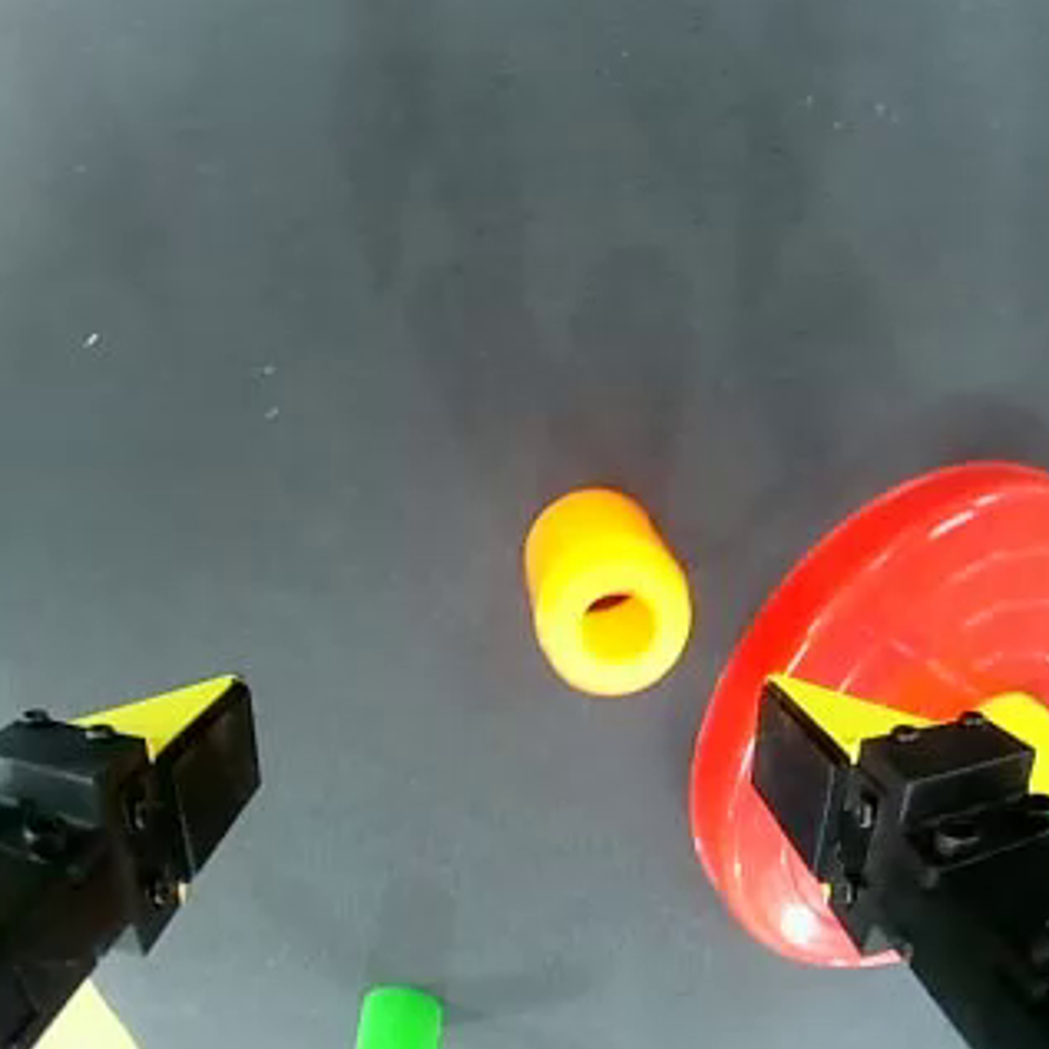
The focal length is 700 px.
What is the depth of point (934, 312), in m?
0.16
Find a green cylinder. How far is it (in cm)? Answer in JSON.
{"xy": [405, 1020], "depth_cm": 17.1}
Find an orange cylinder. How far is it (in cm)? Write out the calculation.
Pixel: (603, 574)
Edges: (533, 606), (682, 576)
Apparent size = √((682 - 533)² + (606 - 576)²) = 152 px
True size ≈ 2.6 cm
Depth = focal length × true size / apparent size = 700 × 2.6 / 152 = 12.0 cm
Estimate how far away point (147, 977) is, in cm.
18.6
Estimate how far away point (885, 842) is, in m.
0.06
